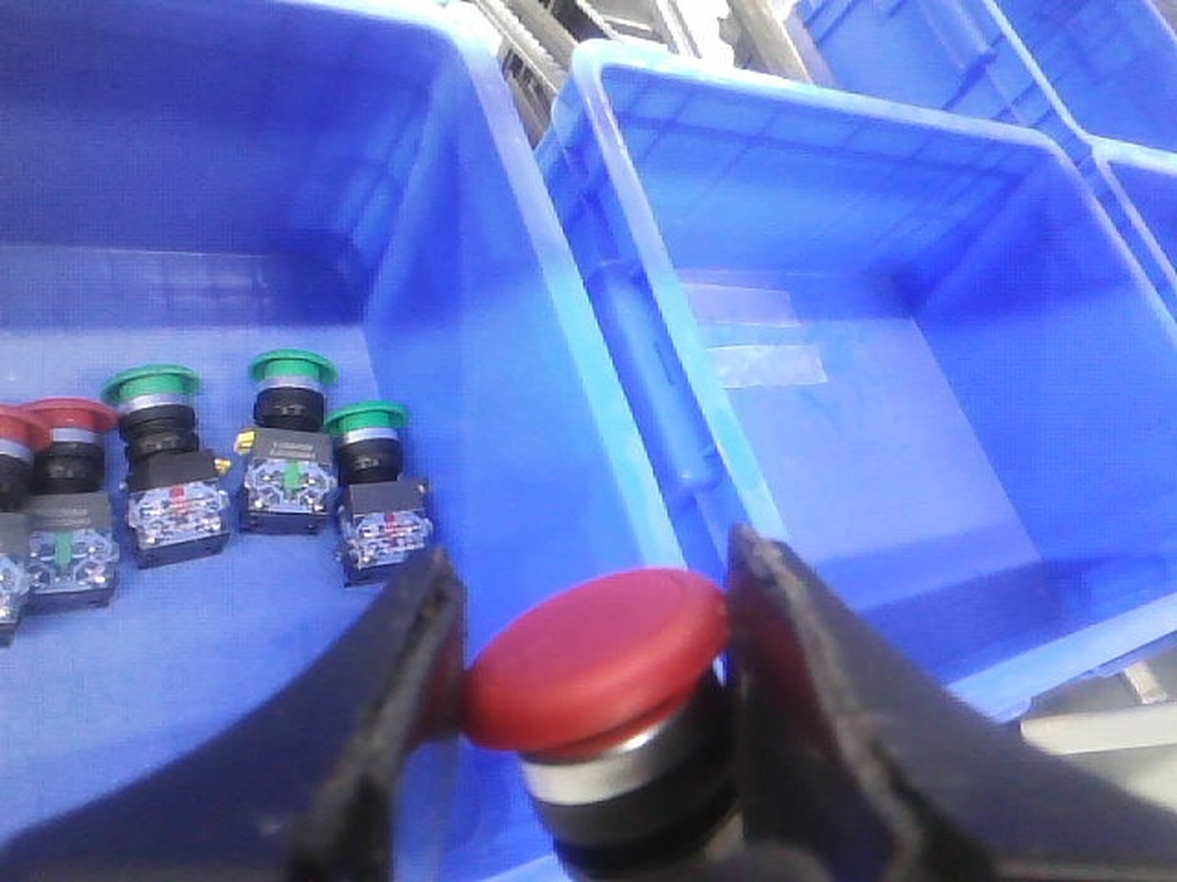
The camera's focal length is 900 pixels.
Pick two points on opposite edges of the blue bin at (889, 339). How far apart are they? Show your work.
Physical span ≈ 32.5 cm
Opposite edges: (797, 84), (1026, 701)
Apparent span = √((1026 - 797)² + (701 - 84)²) = 658 px
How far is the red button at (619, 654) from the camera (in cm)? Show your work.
Physical span ≈ 3.0 cm
Opposite edges: (463, 722), (725, 609)
Apparent span = √((725 - 463)² + (722 - 609)²) = 285 px
Distance = focal length × physical span / apparent span = 900 × 3.0 / 285 = 9.5 cm
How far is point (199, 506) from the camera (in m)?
0.360
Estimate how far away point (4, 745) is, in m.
0.317
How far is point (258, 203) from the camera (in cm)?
42.7
